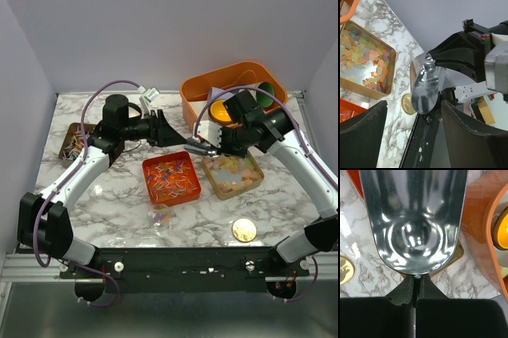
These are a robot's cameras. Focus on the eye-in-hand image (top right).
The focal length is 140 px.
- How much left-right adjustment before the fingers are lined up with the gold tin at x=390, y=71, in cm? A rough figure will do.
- left: 9 centimetres
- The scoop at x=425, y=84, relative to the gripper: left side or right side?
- right
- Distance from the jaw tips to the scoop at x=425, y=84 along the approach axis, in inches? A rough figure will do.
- 2 inches
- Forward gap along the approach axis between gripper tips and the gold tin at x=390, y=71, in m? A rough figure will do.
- 0.26 metres
